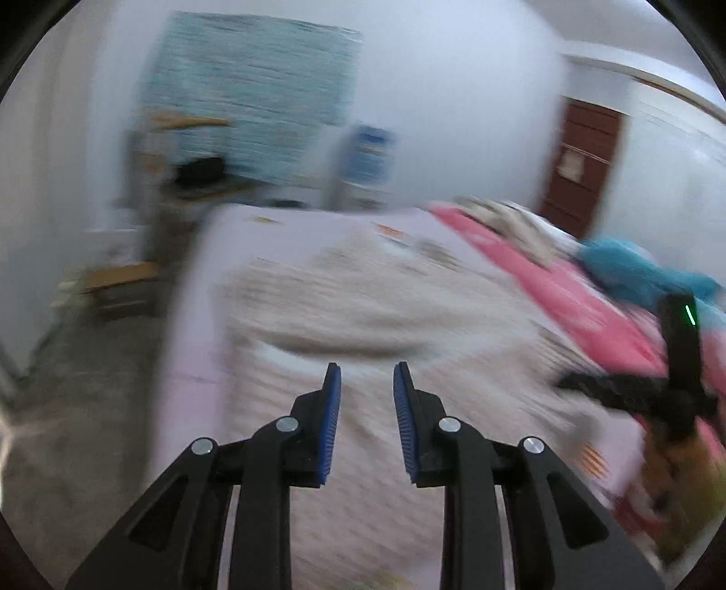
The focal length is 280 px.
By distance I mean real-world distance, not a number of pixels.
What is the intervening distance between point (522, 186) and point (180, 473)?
324.1cm

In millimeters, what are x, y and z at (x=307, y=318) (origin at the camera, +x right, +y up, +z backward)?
(-62, -16, -287)

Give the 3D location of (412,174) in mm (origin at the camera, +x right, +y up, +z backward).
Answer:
(357, 1027, -2032)

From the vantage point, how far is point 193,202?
2.918 ft

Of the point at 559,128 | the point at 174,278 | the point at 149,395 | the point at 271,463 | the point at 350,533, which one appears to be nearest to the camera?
the point at 271,463

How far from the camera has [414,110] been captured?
69.16 inches

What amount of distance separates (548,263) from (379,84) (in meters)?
1.82

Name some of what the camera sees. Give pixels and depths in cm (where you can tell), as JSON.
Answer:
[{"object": "blue cloth", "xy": [635, 268]}, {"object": "teal wall hanging", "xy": [254, 86], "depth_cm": 131.6}, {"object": "grey floor", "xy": [81, 408]}]

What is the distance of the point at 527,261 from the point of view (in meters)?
0.58

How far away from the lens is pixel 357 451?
19.4 centimetres

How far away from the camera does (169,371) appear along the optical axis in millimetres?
219

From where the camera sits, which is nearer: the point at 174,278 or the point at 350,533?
the point at 350,533

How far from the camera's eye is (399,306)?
32.0cm

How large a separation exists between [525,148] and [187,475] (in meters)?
3.20

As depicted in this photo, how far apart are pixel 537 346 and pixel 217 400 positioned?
0.37 metres

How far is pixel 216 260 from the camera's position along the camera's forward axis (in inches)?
15.23

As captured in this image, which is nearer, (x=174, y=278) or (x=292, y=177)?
(x=174, y=278)

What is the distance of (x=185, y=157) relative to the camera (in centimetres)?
131.4
